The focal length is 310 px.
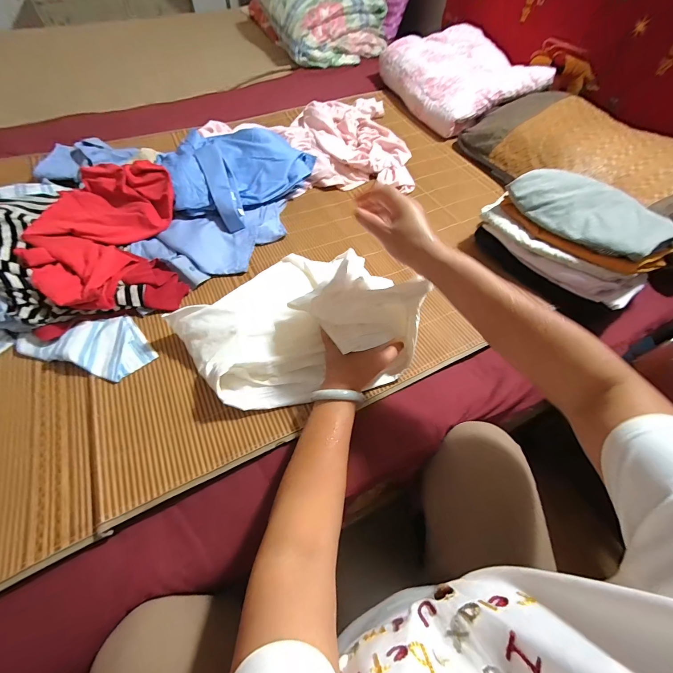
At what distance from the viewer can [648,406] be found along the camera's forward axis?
0.928ft

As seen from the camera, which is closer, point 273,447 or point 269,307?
point 273,447

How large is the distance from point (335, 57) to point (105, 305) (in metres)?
1.294

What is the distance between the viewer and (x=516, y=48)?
103.1 centimetres

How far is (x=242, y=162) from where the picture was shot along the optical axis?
744 millimetres

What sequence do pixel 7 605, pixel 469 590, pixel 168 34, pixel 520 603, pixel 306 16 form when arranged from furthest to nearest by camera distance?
pixel 168 34
pixel 306 16
pixel 7 605
pixel 469 590
pixel 520 603

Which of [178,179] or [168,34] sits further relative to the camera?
[168,34]

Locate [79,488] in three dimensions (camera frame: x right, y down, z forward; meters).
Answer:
(-0.321, 0.190, 0.394)

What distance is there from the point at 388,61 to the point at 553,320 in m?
1.182

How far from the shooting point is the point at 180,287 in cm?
57.7

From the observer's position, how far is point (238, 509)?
1.313 feet

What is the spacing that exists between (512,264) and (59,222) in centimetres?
88.0

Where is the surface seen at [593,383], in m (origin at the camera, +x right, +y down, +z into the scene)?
(0.248, 0.045, 0.303)

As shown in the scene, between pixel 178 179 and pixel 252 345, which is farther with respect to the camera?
pixel 178 179

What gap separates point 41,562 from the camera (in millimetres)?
349

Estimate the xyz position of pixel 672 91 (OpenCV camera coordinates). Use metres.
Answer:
(0.819, -0.597, 0.766)

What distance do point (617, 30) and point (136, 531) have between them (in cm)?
148.7

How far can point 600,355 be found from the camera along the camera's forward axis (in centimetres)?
31.6

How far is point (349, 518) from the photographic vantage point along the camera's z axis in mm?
548

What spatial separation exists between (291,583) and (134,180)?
72.9cm

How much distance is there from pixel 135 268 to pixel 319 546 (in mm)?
531

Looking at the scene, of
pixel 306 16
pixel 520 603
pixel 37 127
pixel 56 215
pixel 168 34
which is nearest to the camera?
pixel 520 603

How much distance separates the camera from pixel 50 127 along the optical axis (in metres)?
0.938
